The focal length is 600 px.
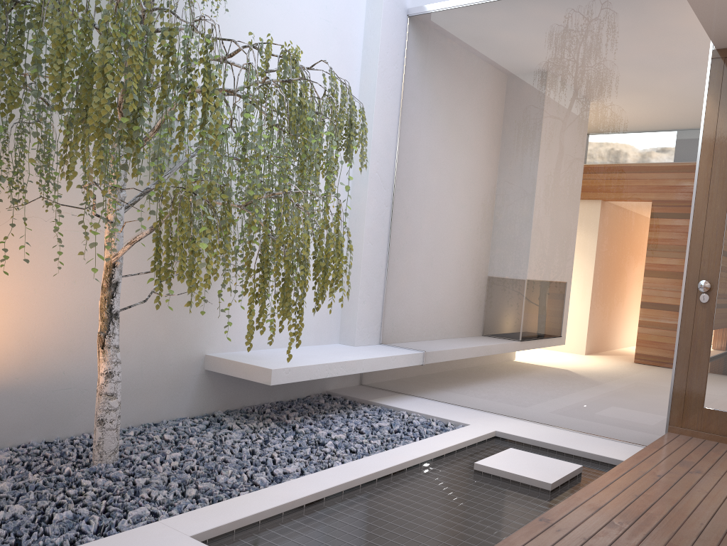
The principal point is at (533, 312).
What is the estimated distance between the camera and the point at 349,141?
3.34m

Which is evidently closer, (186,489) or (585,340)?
(186,489)

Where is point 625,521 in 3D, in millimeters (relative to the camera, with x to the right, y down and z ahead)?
(392, 835, 2401)

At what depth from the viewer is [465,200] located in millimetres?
4738

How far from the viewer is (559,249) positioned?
4334 mm

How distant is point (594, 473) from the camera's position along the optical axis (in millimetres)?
3559

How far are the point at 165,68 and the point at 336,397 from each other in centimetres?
315

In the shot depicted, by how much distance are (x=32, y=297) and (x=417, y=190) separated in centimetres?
264

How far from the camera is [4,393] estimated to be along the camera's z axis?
309 cm

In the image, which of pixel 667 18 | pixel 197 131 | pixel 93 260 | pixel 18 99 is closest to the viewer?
pixel 18 99

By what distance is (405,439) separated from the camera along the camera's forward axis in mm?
3890

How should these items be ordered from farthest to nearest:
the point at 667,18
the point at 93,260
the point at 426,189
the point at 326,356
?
the point at 426,189 → the point at 326,356 → the point at 667,18 → the point at 93,260

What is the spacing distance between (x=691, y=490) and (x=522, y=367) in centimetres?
190

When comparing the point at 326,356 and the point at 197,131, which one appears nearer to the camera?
the point at 197,131

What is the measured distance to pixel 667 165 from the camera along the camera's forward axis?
3.94 meters

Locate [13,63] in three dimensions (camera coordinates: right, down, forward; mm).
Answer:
(-1879, -896, 2144)

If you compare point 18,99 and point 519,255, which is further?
point 519,255

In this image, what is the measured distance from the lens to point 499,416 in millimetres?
4568

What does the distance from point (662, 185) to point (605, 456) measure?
1.80 metres

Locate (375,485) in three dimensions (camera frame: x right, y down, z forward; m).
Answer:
(-0.79, 0.88, 3.08)

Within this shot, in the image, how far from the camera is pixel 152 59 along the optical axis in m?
2.04

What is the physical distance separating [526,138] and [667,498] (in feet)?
9.38

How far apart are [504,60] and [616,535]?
11.9 ft
